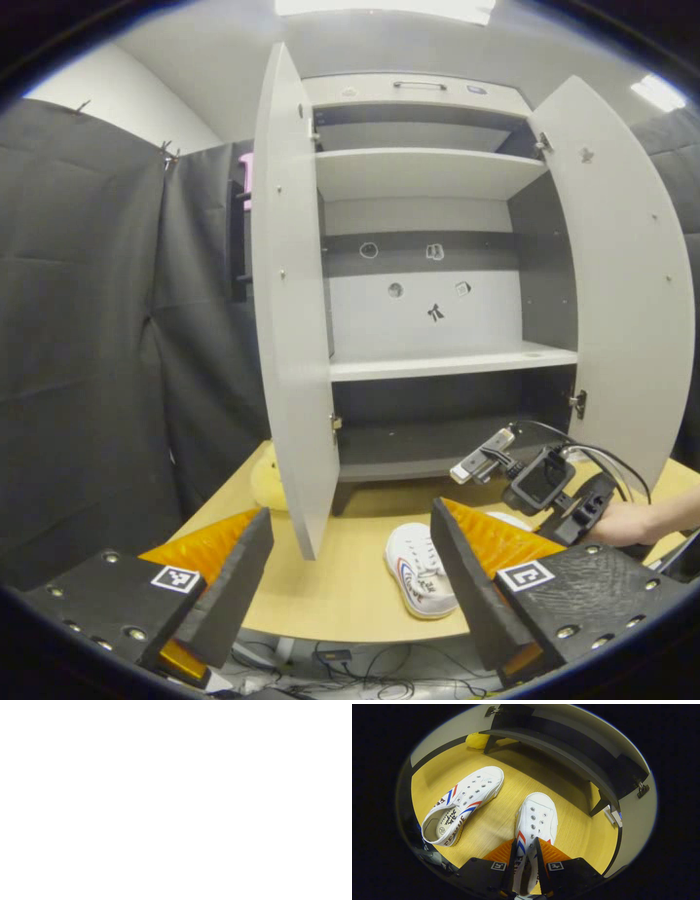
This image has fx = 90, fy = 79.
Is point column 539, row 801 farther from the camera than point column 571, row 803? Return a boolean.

false

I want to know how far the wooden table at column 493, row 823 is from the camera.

around 143mm

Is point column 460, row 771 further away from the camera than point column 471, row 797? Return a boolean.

true

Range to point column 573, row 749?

around 220mm

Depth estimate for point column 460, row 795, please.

around 116mm

